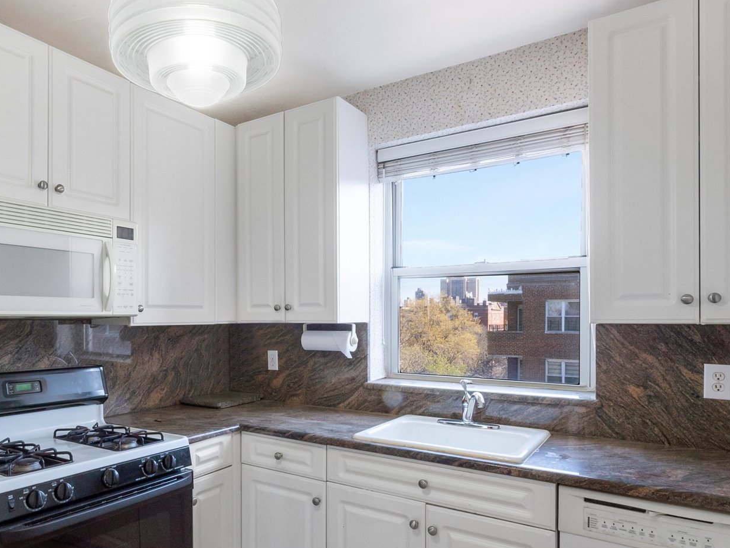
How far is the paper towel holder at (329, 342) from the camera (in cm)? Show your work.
Opposite edges: (301, 340), (358, 340)
Physical size: about 28.5 cm
Apparent size = 358 - 301 = 57 px
Focal length: about 540 px
Depth = focal length * physical size / apparent size = 540 * 28.5 / 57 = 270.0 cm
